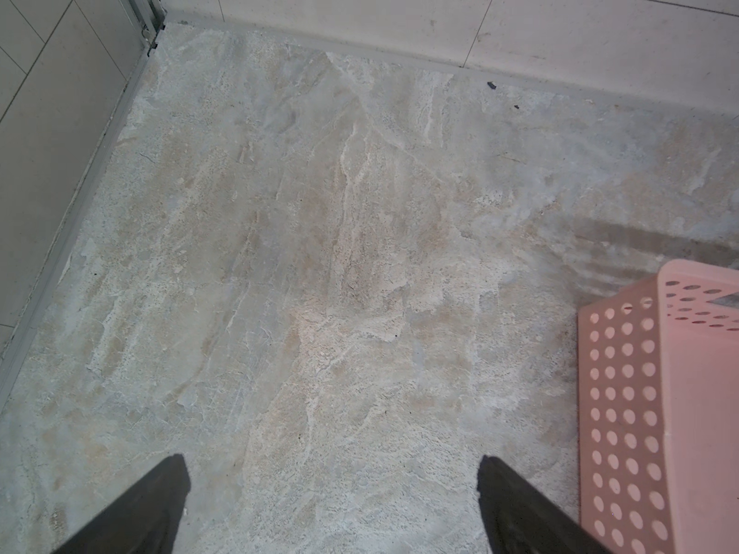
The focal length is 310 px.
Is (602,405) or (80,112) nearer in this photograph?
(602,405)

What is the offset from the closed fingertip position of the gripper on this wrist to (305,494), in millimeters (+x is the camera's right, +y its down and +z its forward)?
(-40, 106, 143)

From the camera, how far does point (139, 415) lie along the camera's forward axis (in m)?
0.232

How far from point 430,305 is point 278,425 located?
16.4 cm

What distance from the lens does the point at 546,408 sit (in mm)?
282

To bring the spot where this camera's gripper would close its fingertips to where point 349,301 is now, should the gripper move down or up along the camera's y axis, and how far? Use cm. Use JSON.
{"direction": "up", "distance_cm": 3.2}

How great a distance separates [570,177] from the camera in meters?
0.358

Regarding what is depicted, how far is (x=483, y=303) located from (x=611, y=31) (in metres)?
0.315

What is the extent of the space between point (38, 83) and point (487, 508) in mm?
446

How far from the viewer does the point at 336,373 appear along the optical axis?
264 mm

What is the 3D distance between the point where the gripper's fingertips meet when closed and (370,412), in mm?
176

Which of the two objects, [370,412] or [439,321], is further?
[439,321]

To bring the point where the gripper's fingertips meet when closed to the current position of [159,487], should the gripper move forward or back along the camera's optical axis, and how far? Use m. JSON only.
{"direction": "back", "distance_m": 0.022}

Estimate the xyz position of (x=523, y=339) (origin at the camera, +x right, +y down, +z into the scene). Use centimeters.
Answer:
(13.7, 5.4, 29.7)

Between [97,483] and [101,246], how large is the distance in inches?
7.40

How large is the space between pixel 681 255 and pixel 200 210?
480 millimetres

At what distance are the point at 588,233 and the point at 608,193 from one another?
0.055m

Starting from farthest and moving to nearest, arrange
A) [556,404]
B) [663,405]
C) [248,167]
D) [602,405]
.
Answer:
[248,167], [556,404], [602,405], [663,405]

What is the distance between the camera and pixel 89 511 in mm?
210

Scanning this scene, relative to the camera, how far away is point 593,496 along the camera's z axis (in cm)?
25.3

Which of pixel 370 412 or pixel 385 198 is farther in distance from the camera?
pixel 385 198

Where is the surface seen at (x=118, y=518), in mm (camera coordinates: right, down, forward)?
(-52, 47, 58)

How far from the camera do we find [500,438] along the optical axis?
0.883 feet

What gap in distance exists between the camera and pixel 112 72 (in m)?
0.327

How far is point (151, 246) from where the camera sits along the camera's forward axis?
0.273 m

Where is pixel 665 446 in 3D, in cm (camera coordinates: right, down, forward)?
(18.0, 9.7, 20.8)

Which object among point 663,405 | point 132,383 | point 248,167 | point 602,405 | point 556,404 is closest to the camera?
point 663,405
